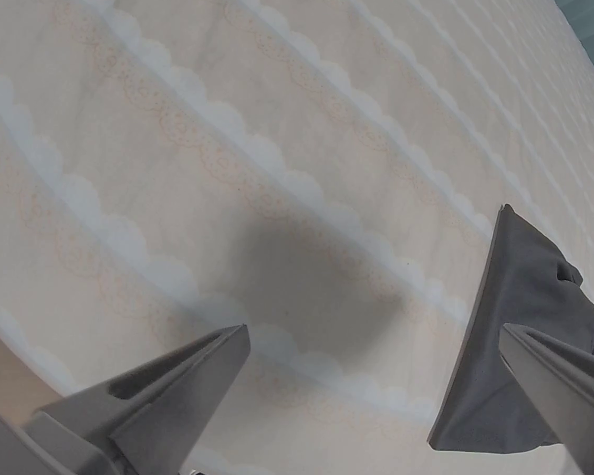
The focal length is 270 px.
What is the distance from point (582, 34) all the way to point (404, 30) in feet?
5.05

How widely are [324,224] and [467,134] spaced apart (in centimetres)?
16.3

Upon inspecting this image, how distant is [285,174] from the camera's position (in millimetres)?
147

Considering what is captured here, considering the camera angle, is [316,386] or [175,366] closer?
[175,366]

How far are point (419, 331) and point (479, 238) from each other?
9.6 cm

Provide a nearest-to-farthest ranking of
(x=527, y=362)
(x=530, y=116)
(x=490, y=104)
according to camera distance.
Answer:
(x=527, y=362) → (x=490, y=104) → (x=530, y=116)

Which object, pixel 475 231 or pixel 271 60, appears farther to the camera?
pixel 475 231

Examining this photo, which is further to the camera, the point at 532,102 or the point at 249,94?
the point at 532,102

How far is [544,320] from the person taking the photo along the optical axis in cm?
18.6

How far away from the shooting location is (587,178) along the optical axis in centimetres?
30.4

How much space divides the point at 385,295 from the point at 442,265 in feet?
0.18

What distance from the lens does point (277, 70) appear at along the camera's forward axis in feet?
0.49

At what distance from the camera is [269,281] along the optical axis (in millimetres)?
140

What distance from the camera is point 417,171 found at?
0.578ft

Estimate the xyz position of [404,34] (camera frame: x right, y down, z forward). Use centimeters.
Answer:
(8.4, -17.6, 18.3)

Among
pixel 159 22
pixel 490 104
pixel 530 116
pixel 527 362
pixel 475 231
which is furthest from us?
pixel 530 116

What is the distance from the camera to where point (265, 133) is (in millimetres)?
145

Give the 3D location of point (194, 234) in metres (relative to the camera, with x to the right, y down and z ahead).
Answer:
(-0.048, -0.001, 0.131)

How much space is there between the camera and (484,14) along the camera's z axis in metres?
0.24

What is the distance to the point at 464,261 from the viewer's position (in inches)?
7.25

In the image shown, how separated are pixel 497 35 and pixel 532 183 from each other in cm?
22.2

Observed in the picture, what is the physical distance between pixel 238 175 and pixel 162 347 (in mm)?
89

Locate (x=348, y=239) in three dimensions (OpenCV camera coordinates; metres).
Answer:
(0.029, 0.001, 0.155)
